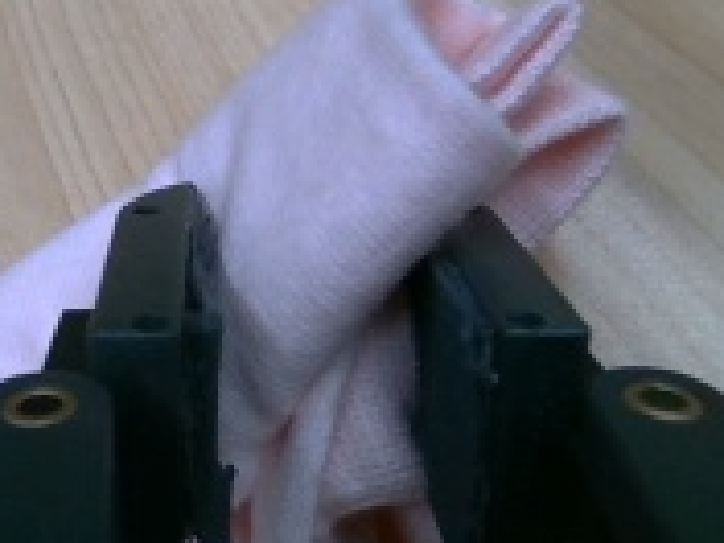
Query: distance between the pink cloth @ x=343, y=170 and the spot at x=318, y=146? In centimetres, please.
Result: approximately 0.4cm
Query: Give the depth of the spot at x=392, y=121 relative to the camera. In centimetres, please.
Result: approximately 8.4cm
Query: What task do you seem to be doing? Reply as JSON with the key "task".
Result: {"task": "gripping or handling a pale pink cloth on a wooden surface, perhaps to fold or move it"}
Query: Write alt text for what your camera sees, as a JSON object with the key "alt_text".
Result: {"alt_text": "Close-up of two black gripper jaws around a bunched, pale pink cloth on a light wood-grain surface."}
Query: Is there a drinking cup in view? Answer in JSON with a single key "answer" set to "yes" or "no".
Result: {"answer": "no"}
